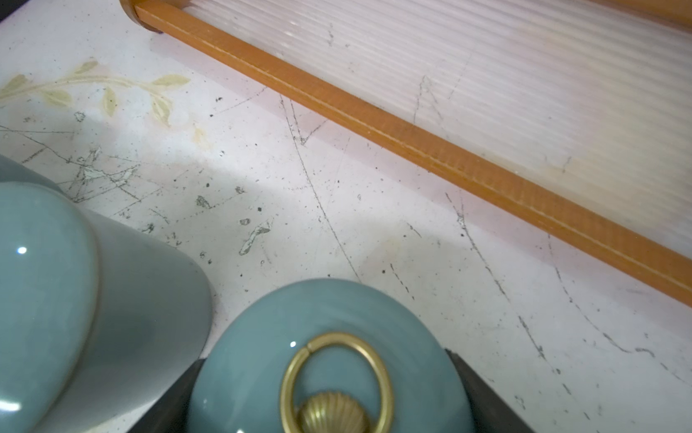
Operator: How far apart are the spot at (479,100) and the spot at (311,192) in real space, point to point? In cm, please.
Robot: Roughly 12.8 cm
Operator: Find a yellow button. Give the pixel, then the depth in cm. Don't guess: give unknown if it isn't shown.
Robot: unknown
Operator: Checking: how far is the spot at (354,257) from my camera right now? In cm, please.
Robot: Roughly 16.3 cm
